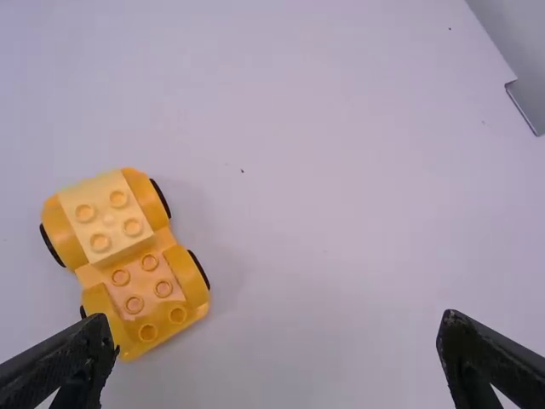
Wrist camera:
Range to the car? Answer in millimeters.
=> 158 mm
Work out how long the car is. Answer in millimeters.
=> 90 mm
